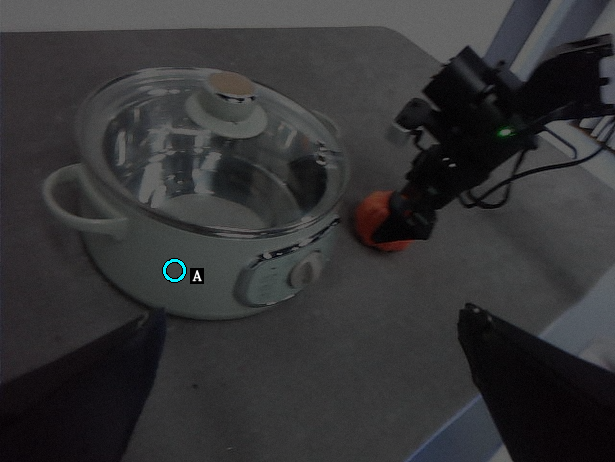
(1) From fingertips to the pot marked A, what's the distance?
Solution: 25.6 cm
